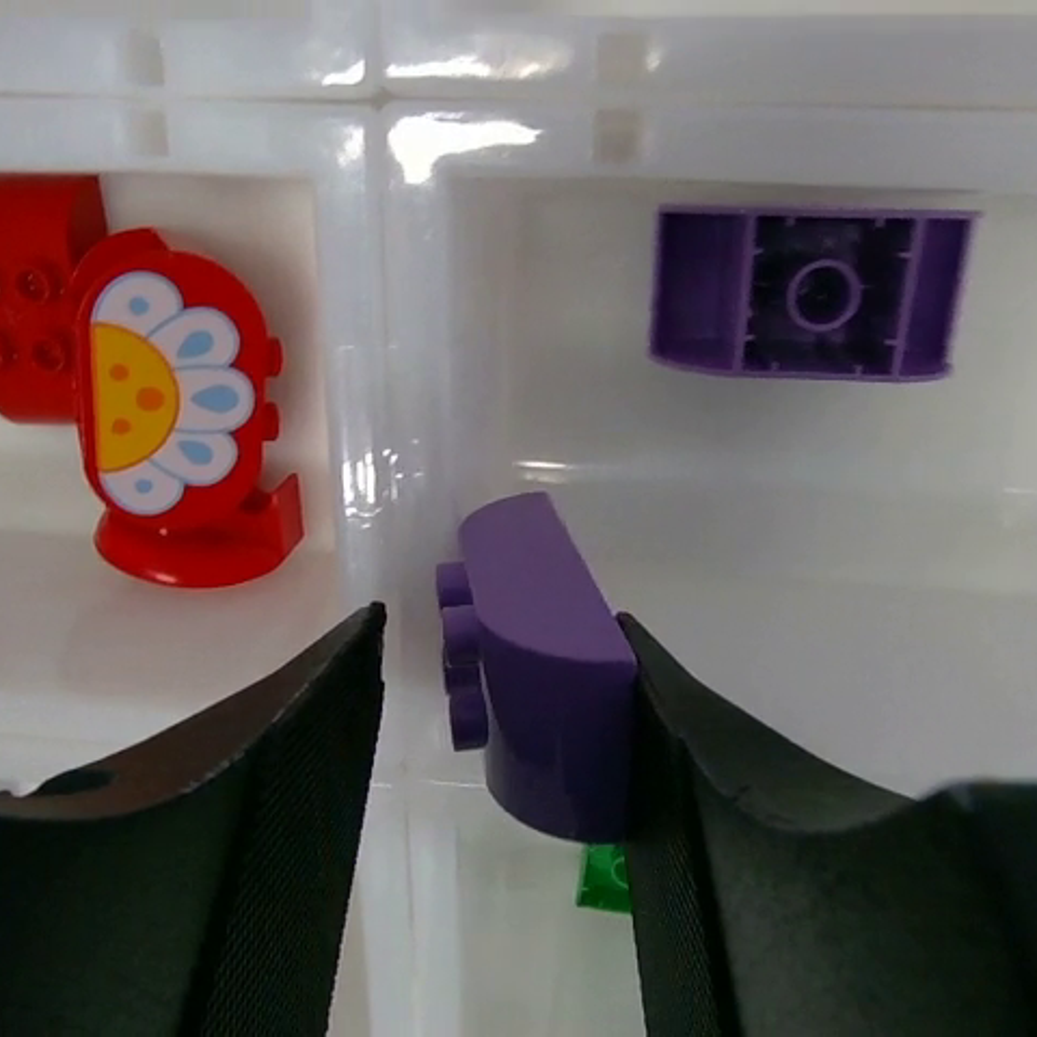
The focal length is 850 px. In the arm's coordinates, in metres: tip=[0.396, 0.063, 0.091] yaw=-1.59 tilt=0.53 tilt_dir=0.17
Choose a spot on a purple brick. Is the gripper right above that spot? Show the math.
Purple brick: pixel (811, 292)
Going straight down, the gripper lands at: (492, 624)
Offset right in the image ≈ 0.055 m
Offset up in the image ≈ 0.054 m
Image right, in the arm's axes = (cos(yaw), sin(yaw)) = (cos(-1.59), sin(-1.59)) = (-0.019, -1.000)
Image up, in the arm's axes = (-sin(yaw), cos(yaw)) = (1.000, -0.019)
Move = offset right × image right + offset up × image up = 0.055 × (-0.019, -1.000) + 0.054 × (1.000, -0.019) = (0.053, -0.056) m
Target = tip + move = (0.396, 0.063) + (0.053, -0.056) = (0.449, 0.007) m
Length of the move = √(0.053² + (-0.056)²) = 0.077 m
Lined up (within 0.02 m)? 0.077 ≥ 0.02, so no
